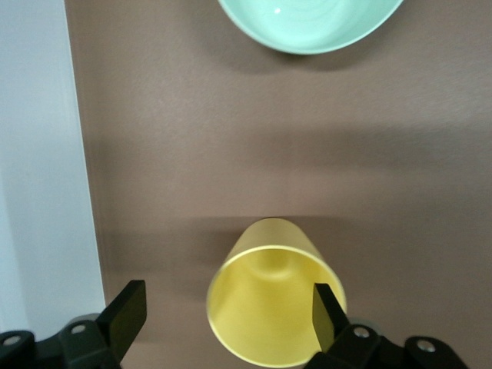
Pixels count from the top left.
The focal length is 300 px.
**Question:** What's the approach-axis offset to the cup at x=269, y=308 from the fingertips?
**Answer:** Around 50mm

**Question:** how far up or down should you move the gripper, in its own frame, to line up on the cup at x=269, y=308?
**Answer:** Down by 30mm

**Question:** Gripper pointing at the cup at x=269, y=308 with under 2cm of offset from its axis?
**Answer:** No

